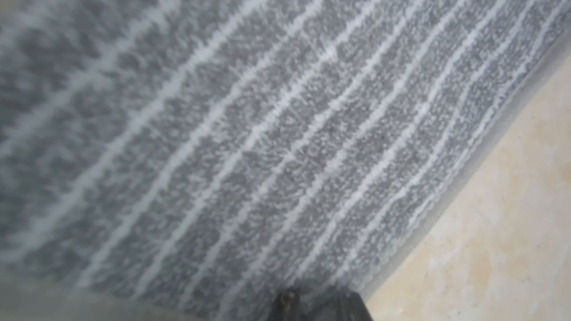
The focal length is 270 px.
**Question:** How far past the fingertips, in the pointing direction, is the dishcloth at pixel (291, 75)? Reply in plain English.
**Answer:** 2.1 cm in the pointing direction.

**Question:** left/right distance from the fingertips to the dishcloth at pixel (291, 75)
Reply in plain English.
**Answer:** Something like 0.5 cm to the left.

**Question:** up or down, tool frame, gripper line to the dishcloth at pixel (291, 75), how far
Reply in plain English.
**Answer:** About 6.6 cm up.

